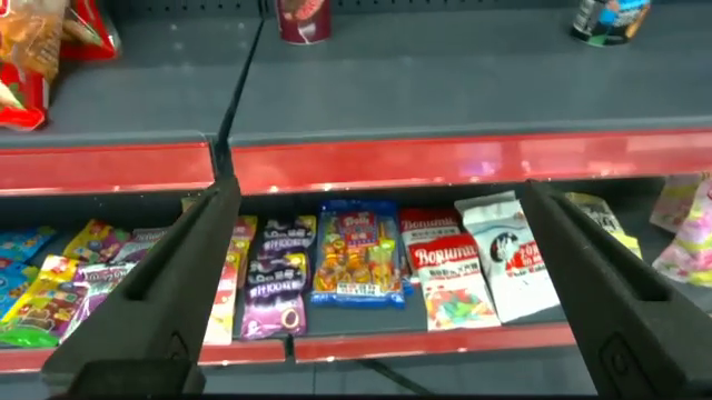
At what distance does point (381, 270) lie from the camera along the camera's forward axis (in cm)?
65.7

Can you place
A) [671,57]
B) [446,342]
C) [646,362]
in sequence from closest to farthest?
[646,362] → [671,57] → [446,342]

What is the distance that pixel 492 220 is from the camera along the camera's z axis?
2.332 ft

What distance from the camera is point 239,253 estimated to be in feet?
2.247

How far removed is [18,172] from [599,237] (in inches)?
16.67

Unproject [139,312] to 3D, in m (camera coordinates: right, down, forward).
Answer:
(-0.044, 0.021, 0.074)

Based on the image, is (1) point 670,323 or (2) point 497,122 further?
(2) point 497,122

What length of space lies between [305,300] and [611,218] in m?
0.643

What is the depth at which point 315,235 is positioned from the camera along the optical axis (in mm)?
726

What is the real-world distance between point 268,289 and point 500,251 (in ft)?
1.388

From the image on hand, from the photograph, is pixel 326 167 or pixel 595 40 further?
pixel 595 40

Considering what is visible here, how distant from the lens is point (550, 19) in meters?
0.491

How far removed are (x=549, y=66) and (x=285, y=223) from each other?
1.755 ft

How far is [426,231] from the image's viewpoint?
719 mm

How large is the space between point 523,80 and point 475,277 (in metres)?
0.372

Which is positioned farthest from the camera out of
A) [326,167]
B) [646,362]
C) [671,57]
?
[671,57]

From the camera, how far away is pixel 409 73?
1.260 ft

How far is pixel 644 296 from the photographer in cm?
8.4

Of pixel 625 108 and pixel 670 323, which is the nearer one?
pixel 670 323

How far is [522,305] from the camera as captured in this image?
634 millimetres

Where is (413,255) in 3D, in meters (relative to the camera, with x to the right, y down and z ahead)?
(0.104, 0.087, 0.674)

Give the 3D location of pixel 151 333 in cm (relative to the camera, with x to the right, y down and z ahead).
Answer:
(-3.9, 2.4, 7.0)

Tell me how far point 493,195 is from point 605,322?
73.3 cm
